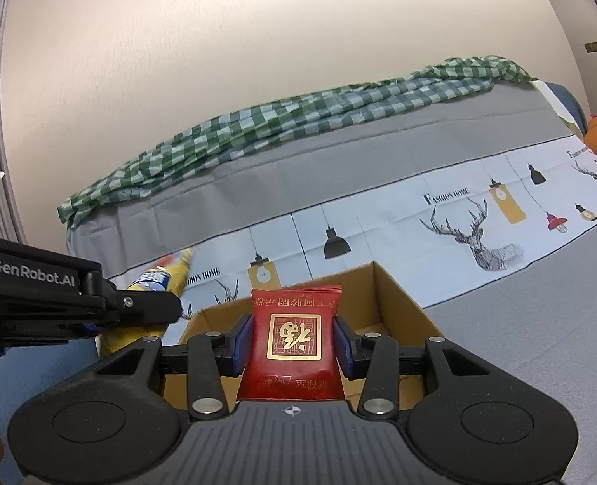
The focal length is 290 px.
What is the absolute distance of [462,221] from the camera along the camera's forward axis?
1.902 ft

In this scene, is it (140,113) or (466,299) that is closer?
(466,299)

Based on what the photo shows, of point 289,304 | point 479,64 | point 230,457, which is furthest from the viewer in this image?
point 479,64

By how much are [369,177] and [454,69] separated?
1.649 ft

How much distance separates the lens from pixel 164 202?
0.640 metres

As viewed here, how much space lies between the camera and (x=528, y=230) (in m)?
0.515

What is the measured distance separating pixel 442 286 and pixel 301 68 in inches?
28.41

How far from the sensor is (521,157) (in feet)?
2.015

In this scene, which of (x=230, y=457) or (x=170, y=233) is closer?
(x=230, y=457)

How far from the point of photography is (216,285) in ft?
2.047

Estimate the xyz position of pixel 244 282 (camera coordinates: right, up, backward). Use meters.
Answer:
(-0.119, -0.087, -0.621)

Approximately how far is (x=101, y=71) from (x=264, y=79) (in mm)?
579

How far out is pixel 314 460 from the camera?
0.040 meters

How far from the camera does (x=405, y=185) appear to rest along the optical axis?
0.633 meters

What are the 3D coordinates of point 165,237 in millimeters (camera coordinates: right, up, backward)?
(-315, 15, -639)

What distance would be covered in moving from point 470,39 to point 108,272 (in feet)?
4.737

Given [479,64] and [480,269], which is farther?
[479,64]

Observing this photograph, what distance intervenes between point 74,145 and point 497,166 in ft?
4.275

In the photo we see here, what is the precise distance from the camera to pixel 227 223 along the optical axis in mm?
641

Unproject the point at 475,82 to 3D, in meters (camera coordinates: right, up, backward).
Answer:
(0.544, 0.498, -0.669)

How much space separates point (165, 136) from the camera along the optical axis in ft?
2.558

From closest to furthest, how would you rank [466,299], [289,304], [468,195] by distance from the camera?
[289,304], [466,299], [468,195]

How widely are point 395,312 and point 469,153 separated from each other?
53.9cm
